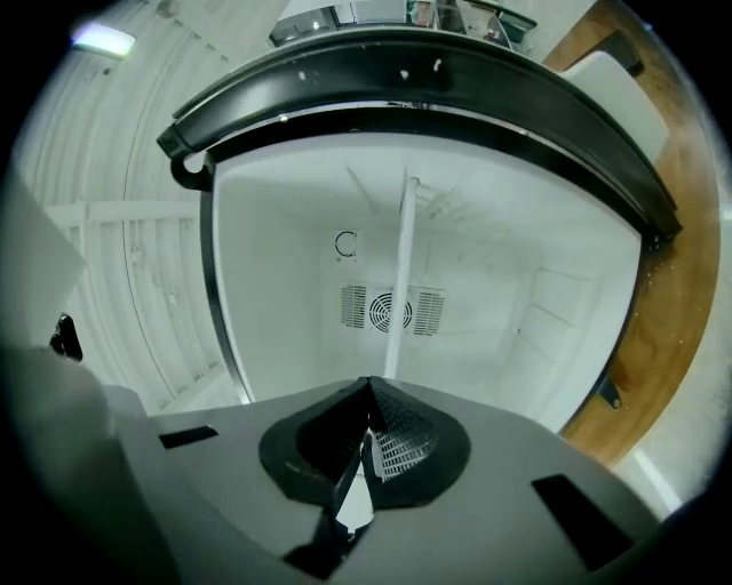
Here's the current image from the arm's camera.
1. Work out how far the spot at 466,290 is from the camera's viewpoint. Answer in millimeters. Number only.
294
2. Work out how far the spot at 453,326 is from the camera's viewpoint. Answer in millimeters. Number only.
316
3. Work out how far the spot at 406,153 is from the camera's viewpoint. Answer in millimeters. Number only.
85
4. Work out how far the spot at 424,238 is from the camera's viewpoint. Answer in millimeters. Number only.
281
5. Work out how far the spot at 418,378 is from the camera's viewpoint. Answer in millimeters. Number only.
357
